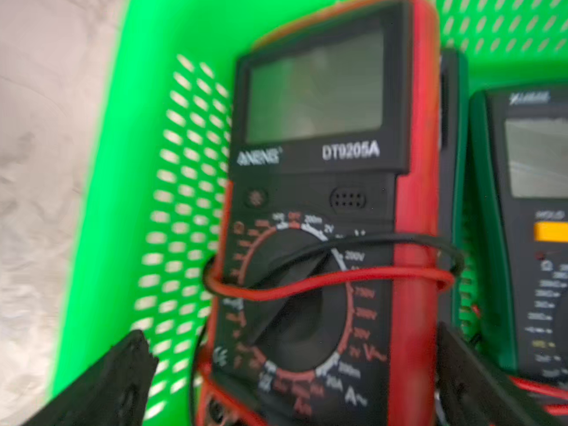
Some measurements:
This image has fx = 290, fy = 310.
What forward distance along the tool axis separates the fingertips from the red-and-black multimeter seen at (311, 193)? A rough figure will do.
31mm
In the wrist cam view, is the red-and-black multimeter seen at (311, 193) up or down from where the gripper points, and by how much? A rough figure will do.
up 37mm
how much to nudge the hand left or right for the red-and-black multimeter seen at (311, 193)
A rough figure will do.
right 7mm
